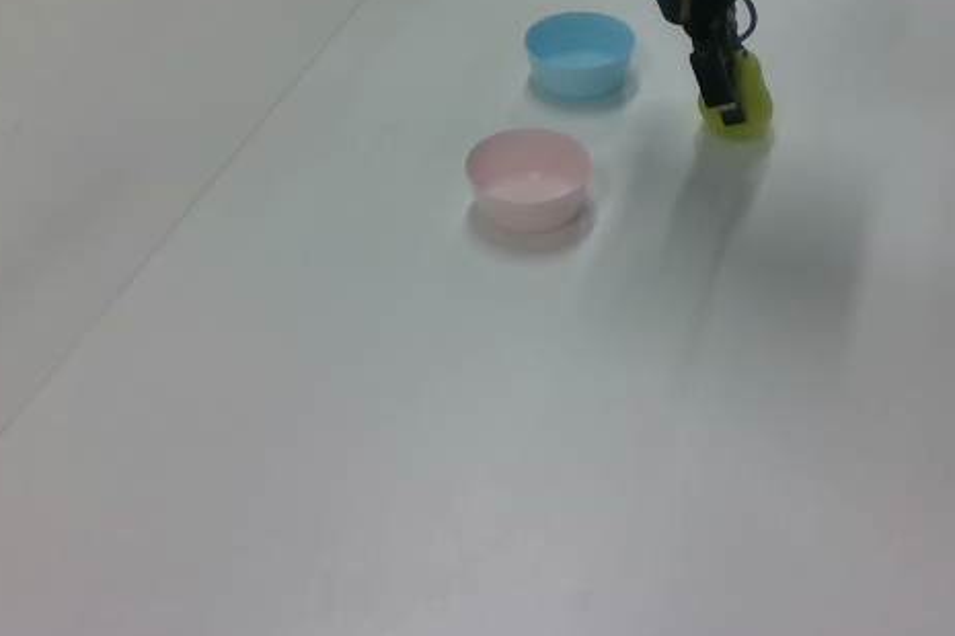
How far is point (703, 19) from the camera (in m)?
1.131
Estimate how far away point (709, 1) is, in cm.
112.0
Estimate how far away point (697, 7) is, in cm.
112.4
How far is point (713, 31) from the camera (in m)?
1.140
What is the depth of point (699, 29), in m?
1.139
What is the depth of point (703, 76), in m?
1.134
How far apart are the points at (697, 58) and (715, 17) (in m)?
0.041
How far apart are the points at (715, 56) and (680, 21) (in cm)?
4.8
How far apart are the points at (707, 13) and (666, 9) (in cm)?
3.8
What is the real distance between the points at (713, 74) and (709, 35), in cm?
3.7
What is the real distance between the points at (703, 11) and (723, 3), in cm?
2.0
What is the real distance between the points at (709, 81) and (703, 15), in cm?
6.0
